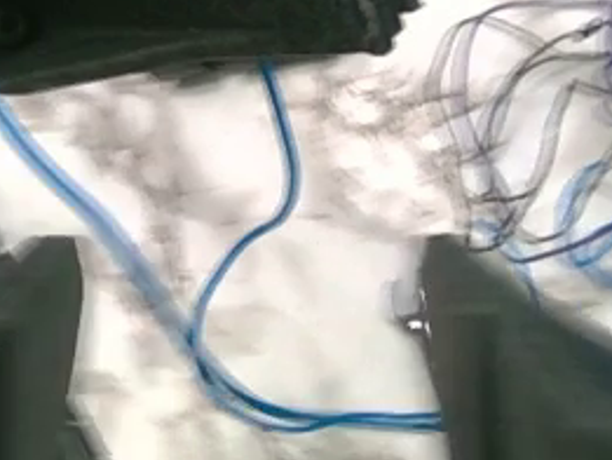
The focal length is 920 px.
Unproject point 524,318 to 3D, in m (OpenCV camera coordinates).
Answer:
(0.024, 0.010, 0.104)

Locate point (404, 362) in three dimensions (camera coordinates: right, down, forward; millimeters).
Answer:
(37, 49, 353)

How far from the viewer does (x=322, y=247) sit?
0.398 m

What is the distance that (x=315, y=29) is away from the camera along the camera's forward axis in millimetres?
115

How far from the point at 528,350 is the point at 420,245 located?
0.905 feet

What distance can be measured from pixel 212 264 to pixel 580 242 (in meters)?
0.174

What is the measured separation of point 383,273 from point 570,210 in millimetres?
79

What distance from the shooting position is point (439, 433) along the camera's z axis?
33.3cm

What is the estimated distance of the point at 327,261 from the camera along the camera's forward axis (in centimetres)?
39.3

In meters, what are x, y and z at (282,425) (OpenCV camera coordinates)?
(-0.009, 0.076, 0.372)

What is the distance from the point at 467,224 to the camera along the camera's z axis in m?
0.361

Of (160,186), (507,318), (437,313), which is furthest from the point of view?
(160,186)

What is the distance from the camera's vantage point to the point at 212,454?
1.266ft

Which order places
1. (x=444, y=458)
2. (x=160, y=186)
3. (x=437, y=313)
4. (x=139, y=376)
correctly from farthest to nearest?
(x=160, y=186)
(x=139, y=376)
(x=444, y=458)
(x=437, y=313)

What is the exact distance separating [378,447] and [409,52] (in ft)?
0.576

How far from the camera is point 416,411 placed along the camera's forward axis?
341mm

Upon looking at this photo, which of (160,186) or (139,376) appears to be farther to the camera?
(160,186)

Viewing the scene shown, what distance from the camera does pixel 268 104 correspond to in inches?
17.84

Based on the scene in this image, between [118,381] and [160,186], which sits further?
[160,186]

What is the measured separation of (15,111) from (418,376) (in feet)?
1.189

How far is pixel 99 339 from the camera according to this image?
0.453 meters

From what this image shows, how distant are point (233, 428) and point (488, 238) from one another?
0.426 ft

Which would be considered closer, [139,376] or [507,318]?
[507,318]
